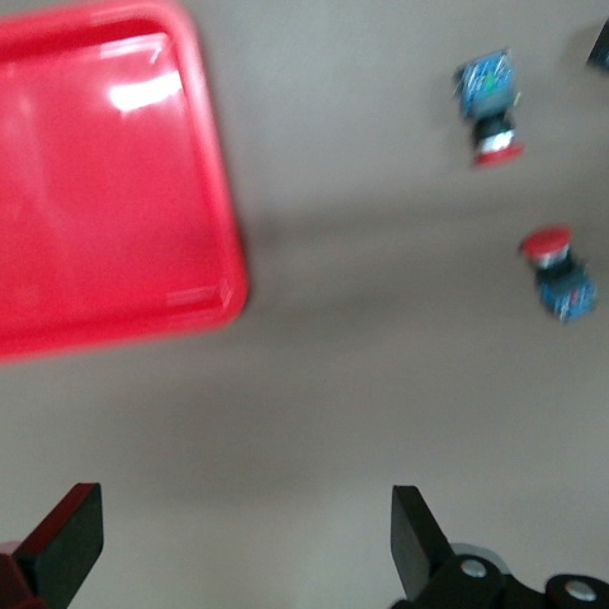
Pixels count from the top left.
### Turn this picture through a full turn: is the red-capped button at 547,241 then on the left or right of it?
right

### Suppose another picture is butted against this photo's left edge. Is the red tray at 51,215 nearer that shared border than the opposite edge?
yes

